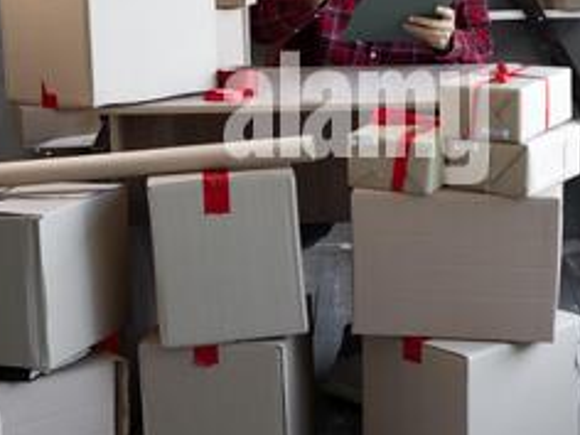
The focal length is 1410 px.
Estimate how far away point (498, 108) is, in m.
2.680
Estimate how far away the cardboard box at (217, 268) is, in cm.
267.8
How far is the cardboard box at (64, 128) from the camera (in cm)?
352.2
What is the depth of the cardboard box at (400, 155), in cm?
272.1
